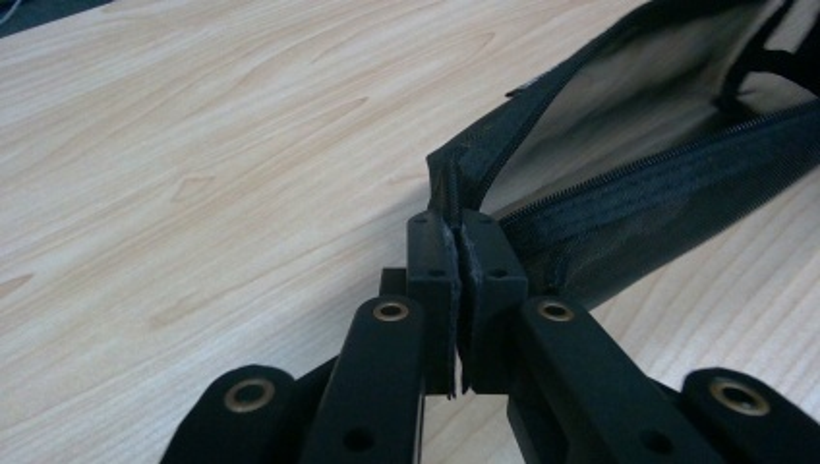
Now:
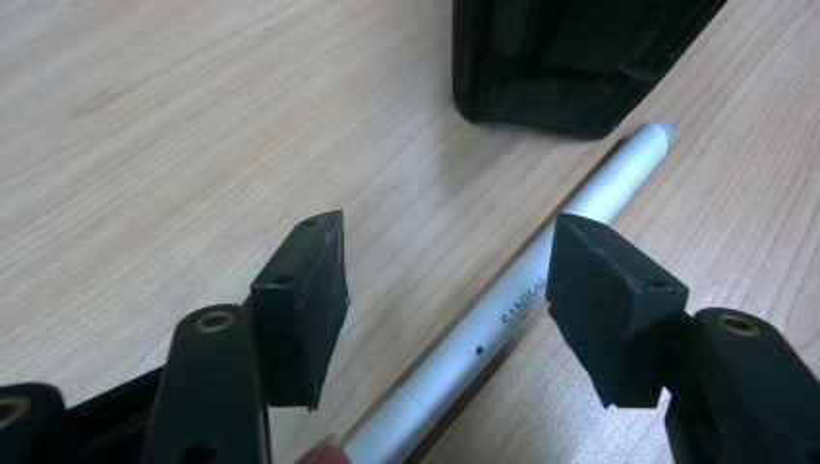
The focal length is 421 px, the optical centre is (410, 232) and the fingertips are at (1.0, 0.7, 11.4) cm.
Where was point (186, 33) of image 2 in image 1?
[264, 246]
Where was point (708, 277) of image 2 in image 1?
out of view
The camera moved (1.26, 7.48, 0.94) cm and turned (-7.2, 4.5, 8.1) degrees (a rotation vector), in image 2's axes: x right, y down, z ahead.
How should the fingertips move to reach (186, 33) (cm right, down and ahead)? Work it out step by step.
Same point in image 1: (264, 246)
Lens distortion: small
Without the rotation = (264, 246) rotated by (7.2, -4.5, -8.1) degrees = (226, 216)
Shift in y = 216 − 33 = 183 px
Pixels from centre = 216 − 232 = -16 px
Depth = (focal length × move down − pixels from centre × move ahead) ÷ shift = (421 × 7.48 − (-16) × 0.94) ÷ 183 = (3149.08 − (-15.04)) ÷ 183 = 3164.12 ÷ 183 = 17.3 cm
Right of the camera ≈ -9.3 cm
Down from the camera ≈ -8.3 cm
Offset = (right, down, depth) − fingertips = (-9.3, -8.3, 17.3) − (1.0, 0.7, 11.4) = (-10.3, -9.0, 5.9) cm
Between the fingers? no
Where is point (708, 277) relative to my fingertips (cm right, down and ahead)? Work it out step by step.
Same point in image 1: out of view, so can't triangulate
Depth ≈ 12.7 cm
Right of the camera = (x − centre x) × depth ÷ focal length = (708 − 410) × 12.7 ÷ 421 = 9.0 cm
Down from the camera = (y − centre y) × depth ÷ focal length = (277 − 232) × 12.7 ÷ 421 = 1.4 cm
Offset = (right, down, depth) − fingertips = (9.0, 1.4, 12.7) − (1.0, 0.7, 11.4) = (8.0, 0.7, 1.3) cm
Between the fingers? no
